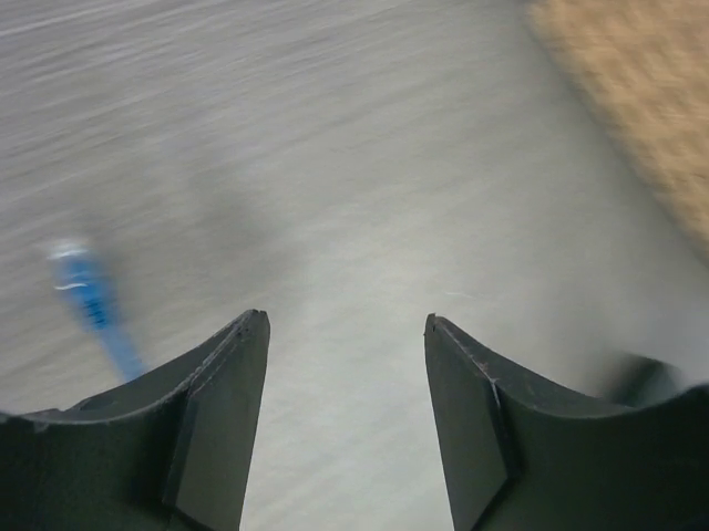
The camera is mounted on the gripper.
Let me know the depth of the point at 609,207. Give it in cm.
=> It's 34.5 cm away.
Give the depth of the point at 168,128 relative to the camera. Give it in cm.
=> Roughly 22.8 cm from the viewpoint.
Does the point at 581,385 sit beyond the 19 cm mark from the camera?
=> yes
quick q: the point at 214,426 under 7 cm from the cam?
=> no
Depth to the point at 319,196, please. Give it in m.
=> It's roughly 0.259 m from the lens.
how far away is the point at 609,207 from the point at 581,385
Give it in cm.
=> Roughly 14.4 cm.
